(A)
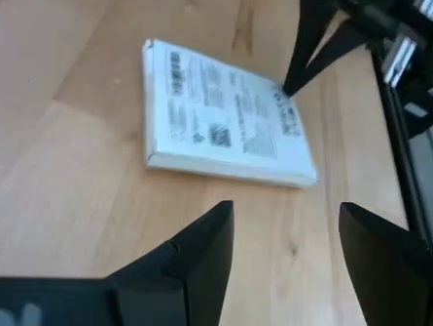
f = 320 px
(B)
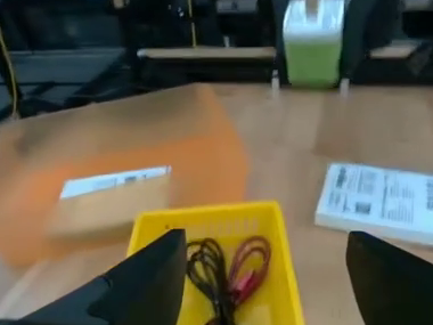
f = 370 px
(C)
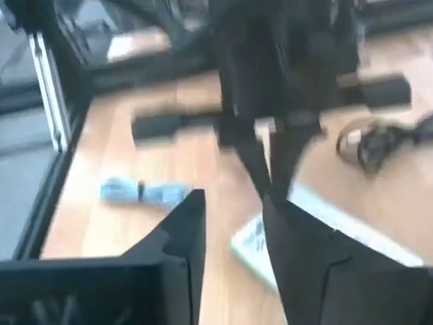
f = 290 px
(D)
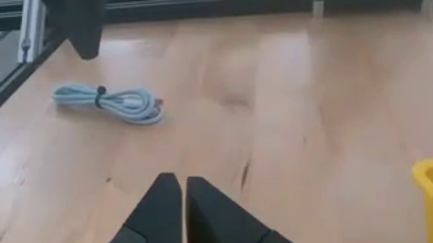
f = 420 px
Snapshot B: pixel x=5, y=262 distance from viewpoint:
34.5 cm
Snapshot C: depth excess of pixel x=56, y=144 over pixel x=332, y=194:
11.1 cm
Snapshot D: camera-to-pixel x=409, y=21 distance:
44.7 cm
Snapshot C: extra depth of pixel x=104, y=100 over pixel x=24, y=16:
8.9 cm
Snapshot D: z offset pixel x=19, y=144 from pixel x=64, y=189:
4.7 cm
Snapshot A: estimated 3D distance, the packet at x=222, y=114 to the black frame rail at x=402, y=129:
24.1 cm
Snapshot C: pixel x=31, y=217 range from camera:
31.6 cm
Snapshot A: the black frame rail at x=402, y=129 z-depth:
33.3 cm
